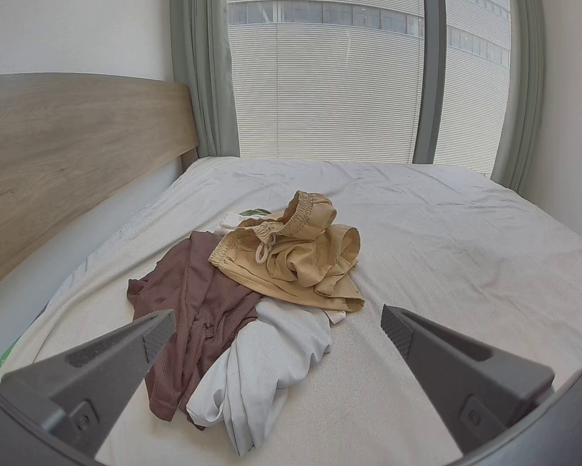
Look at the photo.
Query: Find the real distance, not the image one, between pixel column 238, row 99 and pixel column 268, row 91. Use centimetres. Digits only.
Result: 21.0
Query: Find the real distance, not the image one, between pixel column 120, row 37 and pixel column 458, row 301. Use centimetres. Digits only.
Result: 139.6
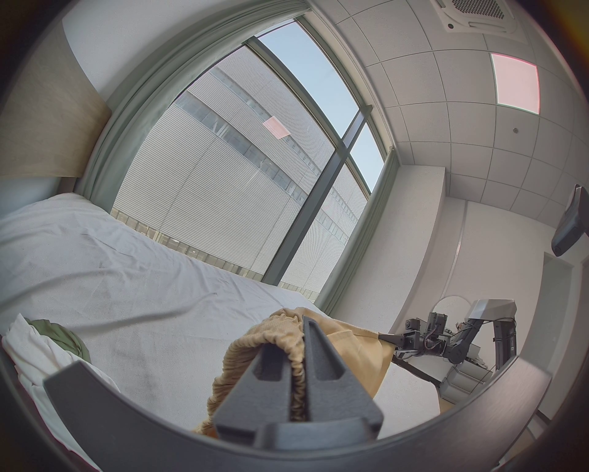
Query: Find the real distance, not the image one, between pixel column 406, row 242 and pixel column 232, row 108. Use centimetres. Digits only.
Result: 237.8
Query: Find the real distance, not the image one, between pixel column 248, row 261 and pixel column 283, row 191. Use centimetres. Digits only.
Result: 70.2
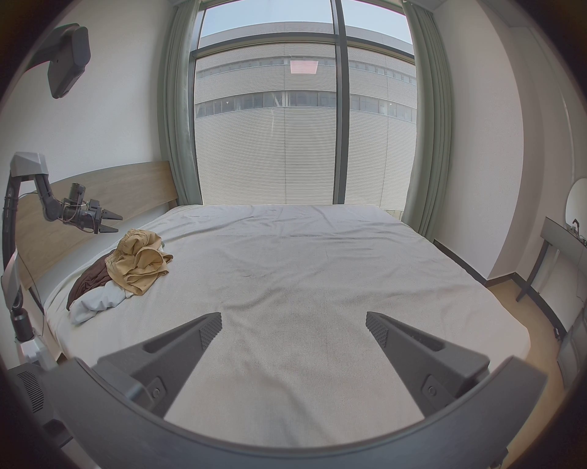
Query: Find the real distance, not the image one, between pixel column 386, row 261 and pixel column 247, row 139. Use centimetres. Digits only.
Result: 149.2
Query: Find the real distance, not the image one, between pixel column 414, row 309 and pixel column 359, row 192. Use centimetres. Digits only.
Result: 125.5
